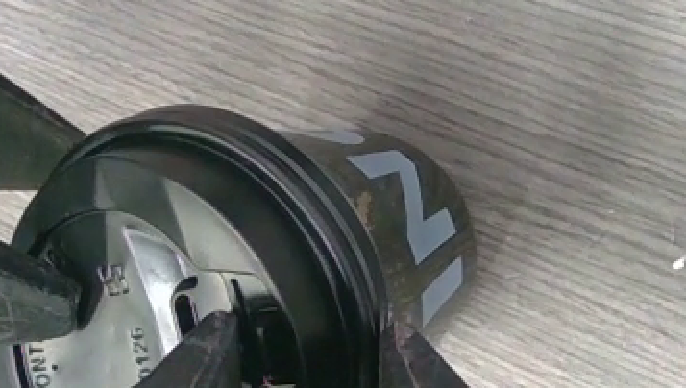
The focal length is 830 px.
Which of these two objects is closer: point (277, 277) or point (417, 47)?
point (277, 277)

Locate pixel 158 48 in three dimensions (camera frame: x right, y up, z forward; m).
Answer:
(-0.060, 0.047, 0.272)

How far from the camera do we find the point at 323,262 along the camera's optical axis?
0.14 metres

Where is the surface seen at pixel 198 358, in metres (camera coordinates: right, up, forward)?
(-0.021, -0.024, 0.119)

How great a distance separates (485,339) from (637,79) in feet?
0.27

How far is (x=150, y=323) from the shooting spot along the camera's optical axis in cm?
15.5

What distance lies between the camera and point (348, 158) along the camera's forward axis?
7.06 inches

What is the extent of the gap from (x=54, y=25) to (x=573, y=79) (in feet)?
0.60

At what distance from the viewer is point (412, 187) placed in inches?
7.65

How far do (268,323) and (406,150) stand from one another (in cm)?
8.6

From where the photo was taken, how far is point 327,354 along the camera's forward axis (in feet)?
0.46

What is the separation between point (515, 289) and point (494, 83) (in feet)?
0.18

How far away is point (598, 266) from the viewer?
21.4 cm

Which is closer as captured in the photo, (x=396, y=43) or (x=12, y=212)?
(x=396, y=43)

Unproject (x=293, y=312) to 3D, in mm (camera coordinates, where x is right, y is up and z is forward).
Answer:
(-8, -20, 137)

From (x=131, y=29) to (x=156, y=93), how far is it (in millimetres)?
22

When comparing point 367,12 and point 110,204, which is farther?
point 367,12

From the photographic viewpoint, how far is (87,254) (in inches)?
6.28

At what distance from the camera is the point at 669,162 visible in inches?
7.95

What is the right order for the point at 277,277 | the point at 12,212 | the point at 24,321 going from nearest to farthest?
1. the point at 277,277
2. the point at 24,321
3. the point at 12,212

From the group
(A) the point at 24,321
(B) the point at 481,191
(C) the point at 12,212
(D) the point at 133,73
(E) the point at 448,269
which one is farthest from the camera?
(C) the point at 12,212

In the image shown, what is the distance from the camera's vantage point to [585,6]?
0.20 m
